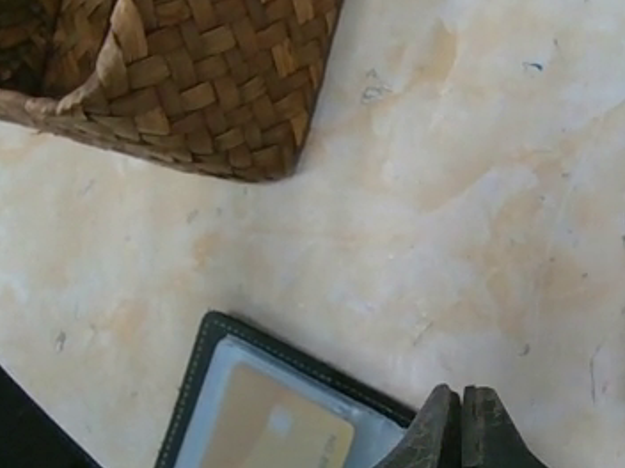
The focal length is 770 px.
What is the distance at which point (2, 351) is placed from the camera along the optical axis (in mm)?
363

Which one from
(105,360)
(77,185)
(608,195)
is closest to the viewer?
(608,195)

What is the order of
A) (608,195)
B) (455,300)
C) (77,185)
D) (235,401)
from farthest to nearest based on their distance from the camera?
(77,185) > (235,401) > (455,300) > (608,195)

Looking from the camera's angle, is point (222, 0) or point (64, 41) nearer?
point (222, 0)

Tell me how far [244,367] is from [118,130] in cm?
8.5

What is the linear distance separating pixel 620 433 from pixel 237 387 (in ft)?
0.420

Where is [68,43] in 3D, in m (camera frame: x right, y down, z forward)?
(-0.098, -0.079, 0.356)

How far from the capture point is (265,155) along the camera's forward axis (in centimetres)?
26.4

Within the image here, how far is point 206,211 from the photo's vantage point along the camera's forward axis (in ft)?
0.985

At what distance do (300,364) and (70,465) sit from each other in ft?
0.355

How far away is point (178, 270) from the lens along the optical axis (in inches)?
12.01

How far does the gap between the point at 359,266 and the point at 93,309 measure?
129 millimetres

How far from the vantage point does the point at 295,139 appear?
26.9 centimetres

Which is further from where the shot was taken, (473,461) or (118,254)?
(118,254)

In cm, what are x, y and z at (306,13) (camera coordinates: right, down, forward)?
(-0.1, -7.0, 25.6)

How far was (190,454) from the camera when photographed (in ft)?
0.899

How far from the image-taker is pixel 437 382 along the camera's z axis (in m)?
0.231

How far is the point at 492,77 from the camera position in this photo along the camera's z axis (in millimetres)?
234

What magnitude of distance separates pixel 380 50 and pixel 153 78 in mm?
77

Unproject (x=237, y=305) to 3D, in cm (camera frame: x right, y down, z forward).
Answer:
(-2.5, 2.6, 28.5)

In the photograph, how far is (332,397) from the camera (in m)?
0.242

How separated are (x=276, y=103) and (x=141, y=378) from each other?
12.2 centimetres

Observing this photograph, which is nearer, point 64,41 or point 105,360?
point 105,360
